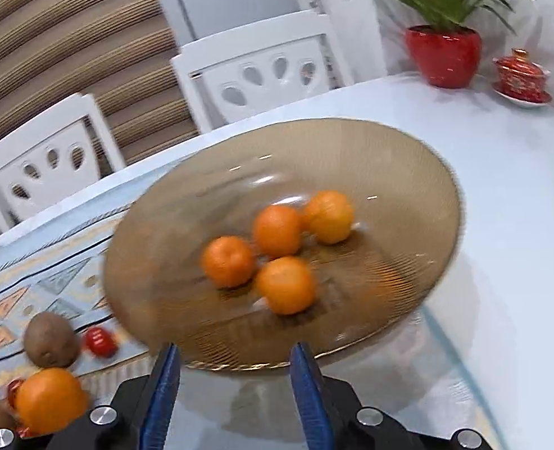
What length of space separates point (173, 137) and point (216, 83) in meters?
1.225

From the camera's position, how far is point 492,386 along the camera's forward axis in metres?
0.177

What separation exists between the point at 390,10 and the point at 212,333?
0.726 metres

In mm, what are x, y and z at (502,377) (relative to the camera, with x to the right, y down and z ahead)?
(156, 94, 181)

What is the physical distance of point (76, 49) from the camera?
4.603ft

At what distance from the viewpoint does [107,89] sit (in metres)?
1.573

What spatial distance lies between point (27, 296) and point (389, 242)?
1.375 ft

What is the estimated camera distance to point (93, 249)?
388 mm

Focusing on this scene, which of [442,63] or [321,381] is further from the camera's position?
[442,63]

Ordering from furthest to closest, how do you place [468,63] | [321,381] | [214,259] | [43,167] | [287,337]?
1. [43,167]
2. [468,63]
3. [214,259]
4. [287,337]
5. [321,381]

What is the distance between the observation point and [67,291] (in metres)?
0.339

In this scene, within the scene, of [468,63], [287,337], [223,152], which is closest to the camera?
[287,337]

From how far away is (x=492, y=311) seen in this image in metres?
0.224

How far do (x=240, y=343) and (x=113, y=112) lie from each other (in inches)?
70.15

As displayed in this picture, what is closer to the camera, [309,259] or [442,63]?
[309,259]

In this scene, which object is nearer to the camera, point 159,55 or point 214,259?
point 214,259

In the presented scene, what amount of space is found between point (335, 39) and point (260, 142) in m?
0.523

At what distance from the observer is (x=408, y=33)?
22.26 inches

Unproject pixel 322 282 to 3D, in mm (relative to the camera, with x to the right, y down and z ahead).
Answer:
(36, 45, 273)

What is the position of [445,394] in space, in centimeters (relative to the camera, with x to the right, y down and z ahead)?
(10.7, 9.8, 17.6)

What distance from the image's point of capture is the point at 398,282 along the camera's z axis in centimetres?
24.4

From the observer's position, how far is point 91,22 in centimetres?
136.2

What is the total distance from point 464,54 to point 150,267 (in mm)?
622
